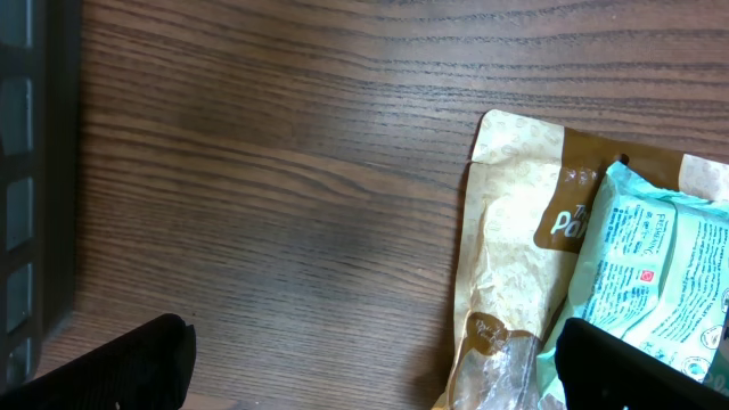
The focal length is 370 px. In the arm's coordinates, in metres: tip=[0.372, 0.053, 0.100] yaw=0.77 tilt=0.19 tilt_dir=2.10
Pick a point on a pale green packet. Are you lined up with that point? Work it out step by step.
Pale green packet: at (649, 285)
Spot straight below the gripper: (354, 215)
Offset right in the picture: about 0.140 m
Offset up in the picture: about -0.024 m
Picture right, in the arm's axes = (cos(yaw), sin(yaw)) = (cos(0.77), sin(0.77)) = (0.718, 0.696)
Picture up, in the arm's axes = (-sin(yaw), cos(yaw)) = (-0.696, 0.718)
Move = offset right * picture right + offset up * picture up = 0.140 * (0.718, 0.696) + (-0.024) * (-0.696, 0.718) = (0.117, 0.080) m
Goal = tip + move = (0.372, 0.053) + (0.117, 0.080) = (0.489, 0.133) m
Length of the move = sqrt(0.117^2 + 0.080^2) = 0.142 m
Lined up (within 0.02 m)? 0.142 >= 0.02, so no
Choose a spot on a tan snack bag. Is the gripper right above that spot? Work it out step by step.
Tan snack bag: at (540, 164)
Spot straight below the gripper: (354, 215)
Offset right in the picture: about 0.094 m
Offset up in the picture: about 0.029 m
Picture right, in the arm's axes = (cos(yaw), sin(yaw)) = (cos(0.77), sin(0.77)) = (0.718, 0.696)
Picture up, in the arm's axes = (-sin(yaw), cos(yaw)) = (-0.696, 0.718)
Move = offset right * picture right + offset up * picture up = 0.094 * (0.718, 0.696) + 0.029 * (-0.696, 0.718) = (0.047, 0.086) m
Goal = tip + move = (0.372, 0.053) + (0.047, 0.086) = (0.419, 0.139) m
Length of the move = sqrt(0.047^2 + 0.086^2) = 0.098 m
Lined up (within 0.02 m)? 0.098 >= 0.02, so no
